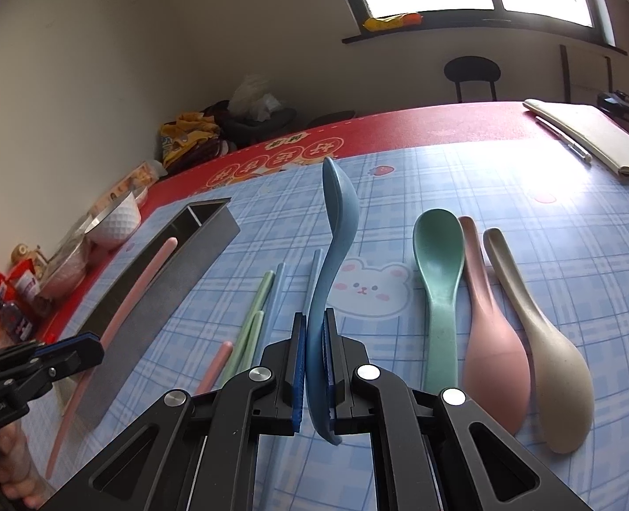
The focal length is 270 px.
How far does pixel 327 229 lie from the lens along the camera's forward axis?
247mm

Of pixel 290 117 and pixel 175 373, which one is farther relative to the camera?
pixel 290 117

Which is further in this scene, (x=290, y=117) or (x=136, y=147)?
(x=290, y=117)

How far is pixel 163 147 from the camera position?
924 millimetres

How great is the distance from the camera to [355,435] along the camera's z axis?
11.3 centimetres

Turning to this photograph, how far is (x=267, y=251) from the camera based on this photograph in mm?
255

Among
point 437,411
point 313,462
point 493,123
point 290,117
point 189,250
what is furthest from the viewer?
point 290,117

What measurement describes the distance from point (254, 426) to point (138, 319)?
0.20 metres

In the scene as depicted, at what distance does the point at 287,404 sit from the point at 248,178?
422 millimetres

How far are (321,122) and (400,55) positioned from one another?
475mm

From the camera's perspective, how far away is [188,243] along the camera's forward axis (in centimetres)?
24.1

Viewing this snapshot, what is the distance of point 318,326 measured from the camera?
109 millimetres

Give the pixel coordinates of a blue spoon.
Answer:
(335, 237)

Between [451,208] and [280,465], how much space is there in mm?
226

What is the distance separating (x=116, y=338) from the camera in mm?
180

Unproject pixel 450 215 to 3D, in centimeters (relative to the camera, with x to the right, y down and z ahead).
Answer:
(9.5, -2.8, 17.2)

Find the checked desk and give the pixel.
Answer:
(582, 272)

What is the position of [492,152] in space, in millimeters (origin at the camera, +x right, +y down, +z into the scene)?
(208, -120, 252)

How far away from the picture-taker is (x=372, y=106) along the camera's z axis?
1.07 meters
